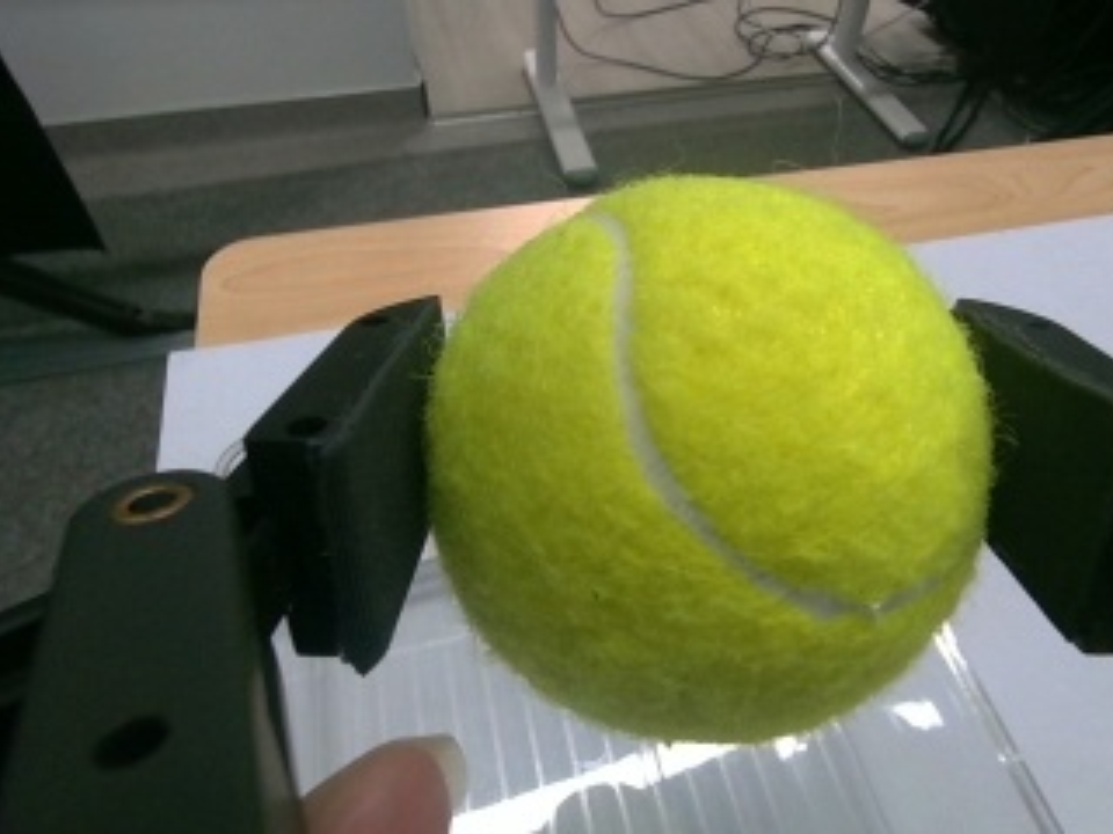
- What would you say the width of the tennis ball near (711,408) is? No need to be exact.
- 7 cm.
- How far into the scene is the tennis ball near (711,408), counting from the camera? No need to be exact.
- 7 cm.
